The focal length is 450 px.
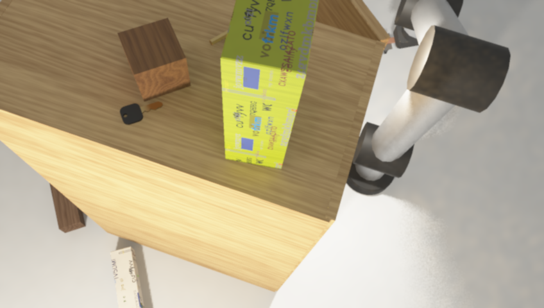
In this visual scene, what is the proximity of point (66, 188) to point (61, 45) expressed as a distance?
11.98 inches

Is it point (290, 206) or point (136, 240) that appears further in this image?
point (136, 240)

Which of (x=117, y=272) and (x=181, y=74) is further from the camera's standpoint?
(x=117, y=272)

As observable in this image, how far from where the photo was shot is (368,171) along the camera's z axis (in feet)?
3.433

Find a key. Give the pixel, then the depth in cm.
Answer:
(136, 111), 45.0 cm

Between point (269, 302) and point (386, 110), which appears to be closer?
point (269, 302)

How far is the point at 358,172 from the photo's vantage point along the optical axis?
109.1cm

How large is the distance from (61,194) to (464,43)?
86.9cm

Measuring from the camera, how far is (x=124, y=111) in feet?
1.474

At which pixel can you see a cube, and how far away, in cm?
(155,59), 42.0 cm

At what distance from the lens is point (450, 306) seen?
1023 millimetres

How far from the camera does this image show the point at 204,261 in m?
0.933

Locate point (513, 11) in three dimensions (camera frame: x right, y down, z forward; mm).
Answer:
(737, -433, 1376)

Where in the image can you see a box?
(264,76)

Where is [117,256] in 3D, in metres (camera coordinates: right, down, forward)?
(-0.333, 0.221, 0.970)

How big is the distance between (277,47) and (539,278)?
1.059 metres

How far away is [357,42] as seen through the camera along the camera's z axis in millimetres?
508

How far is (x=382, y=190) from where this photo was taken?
1099 mm

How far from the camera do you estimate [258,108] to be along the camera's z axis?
33.6cm

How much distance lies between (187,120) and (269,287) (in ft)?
1.979
